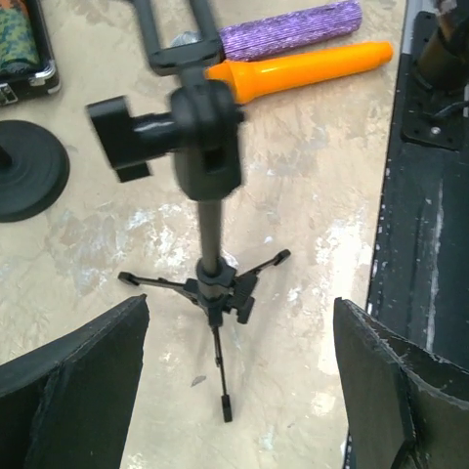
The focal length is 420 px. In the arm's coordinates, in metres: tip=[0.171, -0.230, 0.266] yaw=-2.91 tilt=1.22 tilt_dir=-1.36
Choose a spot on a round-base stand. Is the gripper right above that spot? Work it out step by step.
Round-base stand: at (7, 194)
Going straight down, the gripper lands at: (233, 367)
Error right in the image ≈ -0.221 m
Error up in the image ≈ 0.153 m
Image right, in the arm's axes = (cos(yaw), sin(yaw)) = (cos(-2.91), sin(-2.91)) = (-0.973, -0.230)
Image up, in the arm's axes = (-sin(yaw), cos(yaw)) = (0.230, -0.973)
Move = error right * image right + error up * image up = -0.221 * (-0.973, -0.230) + 0.153 * (0.230, -0.973) = (0.250, -0.098) m
Goal = tip + move = (0.171, -0.230) + (0.250, -0.098) = (0.421, -0.328) m
Distance to move = sqrt(0.250^2 + (-0.098)^2) = 0.269 m
Lined up (within 0.02 m)? 0.269 >= 0.02, so no
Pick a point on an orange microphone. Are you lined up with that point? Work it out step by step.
Orange microphone: at (257, 78)
Going straight down, the gripper lands at: (233, 367)
Error right in the image ≈ 0.016 m
Error up in the image ≈ 0.291 m
Image right, in the arm's axes = (cos(yaw), sin(yaw)) = (cos(-2.91), sin(-2.91)) = (-0.973, -0.230)
Image up, in the arm's axes = (-sin(yaw), cos(yaw)) = (0.230, -0.973)
Move = error right * image right + error up * image up = 0.016 * (-0.973, -0.230) + 0.291 * (0.230, -0.973) = (0.051, -0.287) m
Goal = tip + move = (0.171, -0.230) + (0.051, -0.287) = (0.222, -0.517) m
Distance to move = sqrt(0.051^2 + (-0.287)^2) = 0.291 m
Lined up (within 0.02 m)? 0.291 >= 0.02, so no
